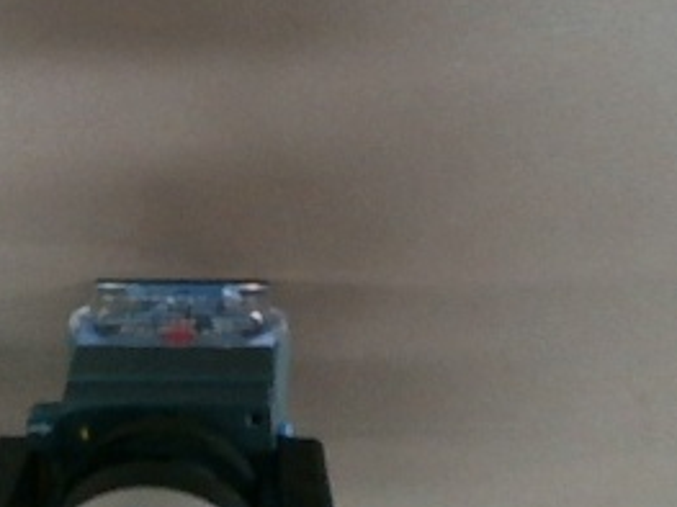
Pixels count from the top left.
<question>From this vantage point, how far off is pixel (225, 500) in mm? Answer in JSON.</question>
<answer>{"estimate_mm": 134}</answer>
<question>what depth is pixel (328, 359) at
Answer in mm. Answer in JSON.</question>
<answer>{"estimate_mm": 192}</answer>
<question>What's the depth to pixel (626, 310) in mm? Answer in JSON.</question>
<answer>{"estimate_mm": 195}</answer>
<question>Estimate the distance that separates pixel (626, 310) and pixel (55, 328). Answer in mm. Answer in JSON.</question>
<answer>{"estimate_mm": 106}</answer>
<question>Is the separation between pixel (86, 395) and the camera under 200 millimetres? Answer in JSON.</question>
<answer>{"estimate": true}</answer>
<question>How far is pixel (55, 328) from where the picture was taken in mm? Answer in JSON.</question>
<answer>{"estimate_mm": 183}</answer>
